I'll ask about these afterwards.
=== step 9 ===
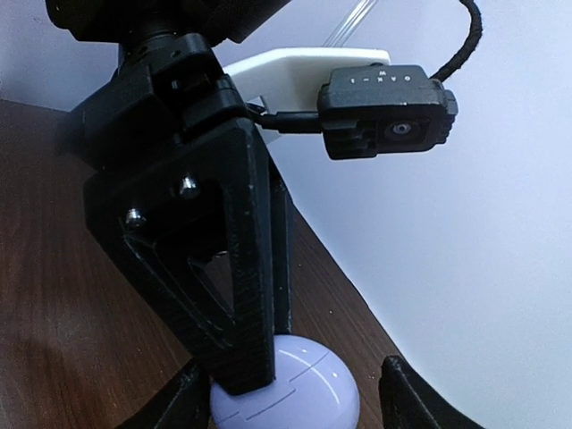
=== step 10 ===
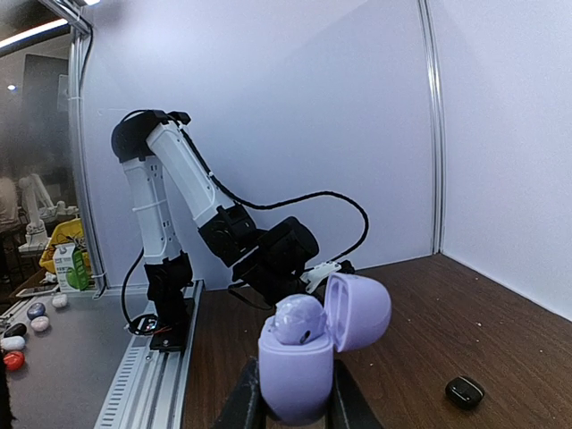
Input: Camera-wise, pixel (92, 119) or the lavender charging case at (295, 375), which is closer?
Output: lavender charging case at (295, 375)
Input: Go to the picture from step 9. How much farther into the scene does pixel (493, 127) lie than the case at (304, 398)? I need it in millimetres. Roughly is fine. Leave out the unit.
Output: 433
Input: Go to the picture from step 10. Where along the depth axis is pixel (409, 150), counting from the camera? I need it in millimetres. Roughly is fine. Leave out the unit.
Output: 831
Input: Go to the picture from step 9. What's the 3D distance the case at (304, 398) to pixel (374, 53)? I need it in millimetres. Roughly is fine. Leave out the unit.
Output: 121
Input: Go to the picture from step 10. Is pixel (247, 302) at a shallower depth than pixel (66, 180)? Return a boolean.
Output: True
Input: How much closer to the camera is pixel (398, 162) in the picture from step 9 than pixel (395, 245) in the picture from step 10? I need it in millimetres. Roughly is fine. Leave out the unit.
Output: 233
